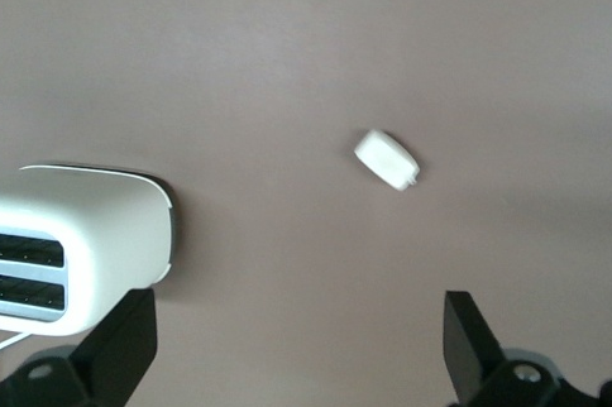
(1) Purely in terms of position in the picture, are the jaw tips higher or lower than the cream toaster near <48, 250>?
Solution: lower
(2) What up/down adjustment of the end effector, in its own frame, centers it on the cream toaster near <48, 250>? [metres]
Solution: down 0.078
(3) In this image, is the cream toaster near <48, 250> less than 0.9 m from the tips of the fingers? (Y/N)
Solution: Y
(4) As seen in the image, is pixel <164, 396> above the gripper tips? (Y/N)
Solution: N
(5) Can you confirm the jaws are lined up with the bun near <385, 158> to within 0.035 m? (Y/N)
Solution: N
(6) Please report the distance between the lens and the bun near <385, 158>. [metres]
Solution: 0.513
